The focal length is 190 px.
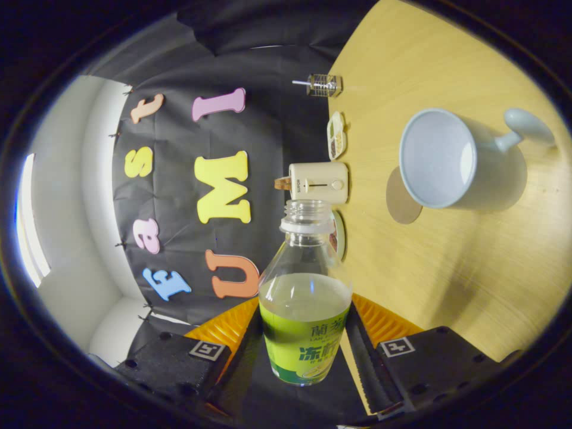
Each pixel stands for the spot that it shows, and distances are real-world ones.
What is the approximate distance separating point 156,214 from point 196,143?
0.501m

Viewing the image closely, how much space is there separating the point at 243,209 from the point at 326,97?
0.693 m

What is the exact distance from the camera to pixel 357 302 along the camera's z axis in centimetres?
11.6

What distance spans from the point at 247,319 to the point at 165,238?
1.064 m

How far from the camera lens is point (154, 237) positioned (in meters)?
0.922

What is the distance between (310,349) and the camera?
0.097m

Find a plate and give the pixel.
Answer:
(339, 234)

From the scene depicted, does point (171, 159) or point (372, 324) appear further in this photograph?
point (171, 159)

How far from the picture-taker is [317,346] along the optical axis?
9.7 centimetres

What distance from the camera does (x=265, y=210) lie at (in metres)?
0.838

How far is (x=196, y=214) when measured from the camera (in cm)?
87.8

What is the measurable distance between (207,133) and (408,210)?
2.933 ft

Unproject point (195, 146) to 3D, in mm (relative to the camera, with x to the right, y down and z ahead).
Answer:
(-448, -380, 808)

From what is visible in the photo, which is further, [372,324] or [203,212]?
[203,212]

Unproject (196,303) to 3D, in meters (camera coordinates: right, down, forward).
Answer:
(-0.585, 0.638, 1.001)

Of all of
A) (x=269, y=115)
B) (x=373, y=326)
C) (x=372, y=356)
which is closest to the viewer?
(x=372, y=356)

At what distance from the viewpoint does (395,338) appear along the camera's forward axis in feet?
0.215

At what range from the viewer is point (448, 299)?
0.427ft
